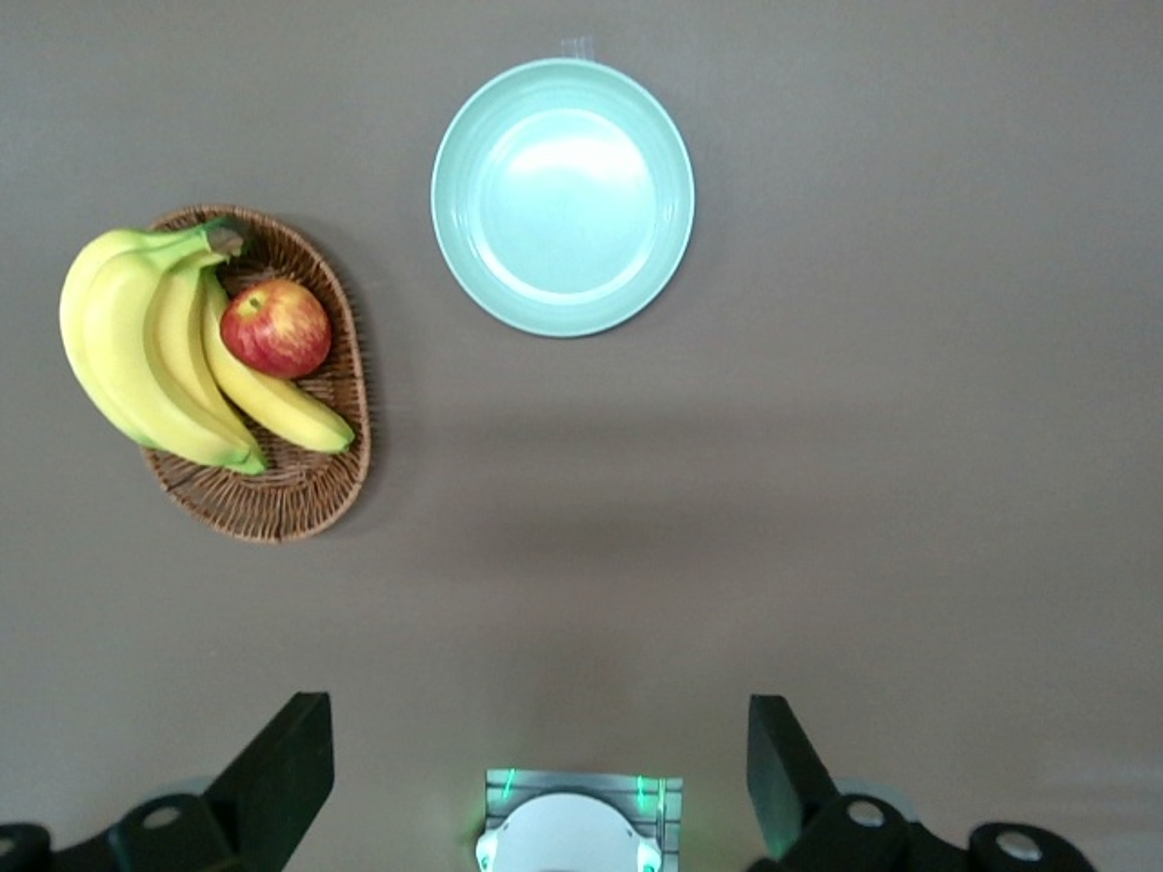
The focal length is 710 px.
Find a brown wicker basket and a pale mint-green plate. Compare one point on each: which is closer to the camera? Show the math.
Brown wicker basket: pixel (288, 504), depth ≈ 61.4 cm
Pale mint-green plate: pixel (564, 180), depth ≈ 53.8 cm
Depths: 53.8 < 61.4
Answer: pale mint-green plate
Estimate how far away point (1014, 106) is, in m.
0.509
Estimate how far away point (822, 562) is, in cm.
61.5
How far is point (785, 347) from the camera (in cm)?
56.7
